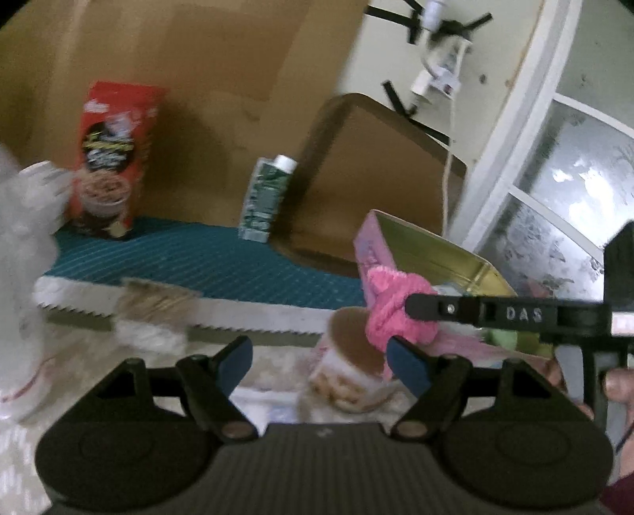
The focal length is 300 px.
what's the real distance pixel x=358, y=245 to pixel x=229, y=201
The distance is about 8.7 inches.
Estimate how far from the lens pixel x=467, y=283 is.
Maybe 22.8 inches.
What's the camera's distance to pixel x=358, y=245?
Approximately 19.1 inches.
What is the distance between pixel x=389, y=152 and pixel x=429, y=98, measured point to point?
Estimated: 5.0 inches.
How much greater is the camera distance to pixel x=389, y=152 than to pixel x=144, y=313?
Estimated 10.5 inches.
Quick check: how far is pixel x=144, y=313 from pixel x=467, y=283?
23.1 inches or so.
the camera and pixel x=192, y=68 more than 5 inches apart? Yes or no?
yes
